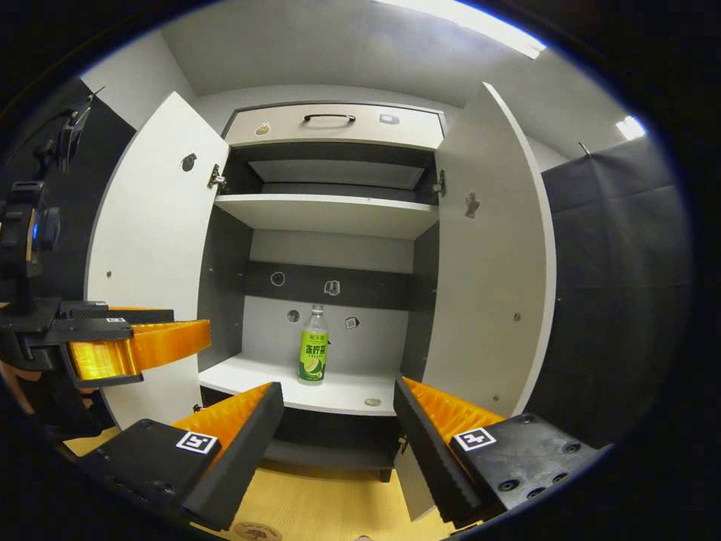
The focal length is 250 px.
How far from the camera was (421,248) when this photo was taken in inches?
22.66

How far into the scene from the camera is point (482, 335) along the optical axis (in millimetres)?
247

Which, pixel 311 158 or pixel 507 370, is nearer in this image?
pixel 507 370

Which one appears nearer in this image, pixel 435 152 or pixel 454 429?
pixel 454 429

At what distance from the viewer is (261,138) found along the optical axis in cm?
42.2

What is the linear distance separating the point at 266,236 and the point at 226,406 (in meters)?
0.603

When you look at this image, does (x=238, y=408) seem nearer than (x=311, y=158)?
Yes

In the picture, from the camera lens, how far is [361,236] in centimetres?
64.1

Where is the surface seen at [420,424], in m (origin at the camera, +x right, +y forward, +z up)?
(0.031, 0.087, -0.080)

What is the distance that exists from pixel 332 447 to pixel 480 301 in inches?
21.72

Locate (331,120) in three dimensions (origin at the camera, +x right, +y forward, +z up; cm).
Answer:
(-5.3, 43.6, 38.1)

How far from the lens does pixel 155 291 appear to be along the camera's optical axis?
26.5 cm

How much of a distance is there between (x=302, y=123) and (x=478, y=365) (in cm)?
59.6

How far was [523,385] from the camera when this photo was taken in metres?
0.152

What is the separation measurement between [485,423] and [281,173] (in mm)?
716

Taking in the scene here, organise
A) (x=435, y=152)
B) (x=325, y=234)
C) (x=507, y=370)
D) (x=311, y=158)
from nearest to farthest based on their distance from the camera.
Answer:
1. (x=507, y=370)
2. (x=435, y=152)
3. (x=311, y=158)
4. (x=325, y=234)

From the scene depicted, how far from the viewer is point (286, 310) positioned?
0.611m

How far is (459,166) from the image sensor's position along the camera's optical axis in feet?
1.080

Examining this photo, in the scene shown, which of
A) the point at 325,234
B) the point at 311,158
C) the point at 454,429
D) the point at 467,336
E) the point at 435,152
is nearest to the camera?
the point at 454,429

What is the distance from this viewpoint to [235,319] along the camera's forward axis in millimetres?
557

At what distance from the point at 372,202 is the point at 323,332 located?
315 millimetres

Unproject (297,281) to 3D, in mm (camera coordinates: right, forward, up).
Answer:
(-167, 620, -33)

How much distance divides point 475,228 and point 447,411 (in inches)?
10.46
